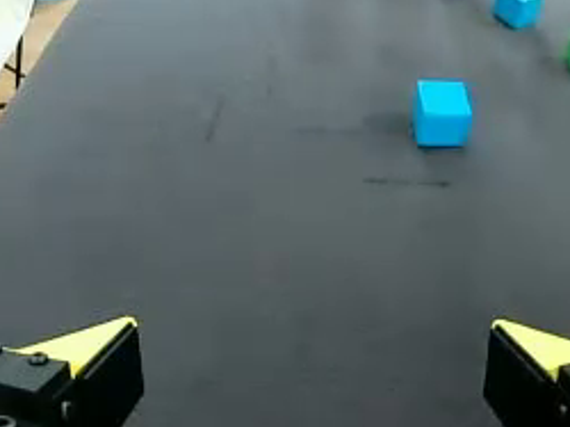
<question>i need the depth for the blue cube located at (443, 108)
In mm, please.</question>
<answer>283 millimeters</answer>
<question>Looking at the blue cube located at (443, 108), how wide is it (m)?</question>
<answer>0.035 meters</answer>
